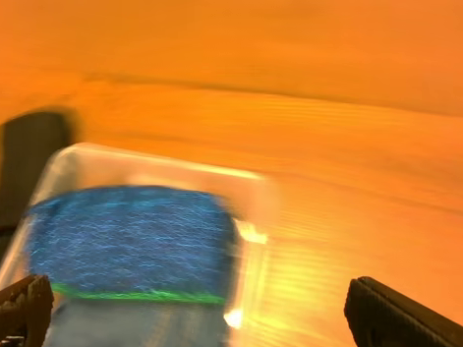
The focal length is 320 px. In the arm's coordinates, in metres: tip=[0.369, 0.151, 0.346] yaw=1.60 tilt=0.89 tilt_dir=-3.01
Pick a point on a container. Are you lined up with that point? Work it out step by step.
Container: pixel (88, 165)
Where the gripper would land if lowered straight down: (232, 323)
Error right in the image: about -0.181 m
Error up in the image: about 0.188 m
Image right, in the arm's axes = (cos(yaw), sin(yaw)) = (cos(1.60), sin(1.60)) = (-0.029, 1.000)
Image up, in the arm's axes = (-sin(yaw), cos(yaw)) = (-1.000, -0.029)
Move = error right * image right + error up * image up = -0.181 * (-0.029, 1.000) + 0.188 * (-1.000, -0.029) = (-0.183, -0.186) m
Target = tip + move = (0.369, 0.151) + (-0.183, -0.186) = (0.186, -0.035) m
Length of the move = sqrt((-0.183)^2 + (-0.186)^2) = 0.261 m
Lined up (within 0.02 m)? 0.261 >= 0.02, so no
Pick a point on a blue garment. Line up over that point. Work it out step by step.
Blue garment: pixel (101, 325)
Where the gripper would land if lowered straight down: (232, 323)
Error right in the image: about -0.156 m
Error up in the image: about -0.004 m
Image right, in the arm's axes = (cos(yaw), sin(yaw)) = (cos(1.60), sin(1.60)) = (-0.029, 1.000)
Image up, in the arm's axes = (-sin(yaw), cos(yaw)) = (-1.000, -0.029)
Move = error right * image right + error up * image up = -0.156 * (-0.029, 1.000) + (-0.004) * (-1.000, -0.029) = (0.009, -0.156) m
Target = tip + move = (0.369, 0.151) + (0.009, -0.156) = (0.378, -0.005) m
Length of the move = sqrt(0.009^2 + (-0.156)^2) = 0.156 m
Already lined up (within 0.02 m)? 0.156 >= 0.02, so no
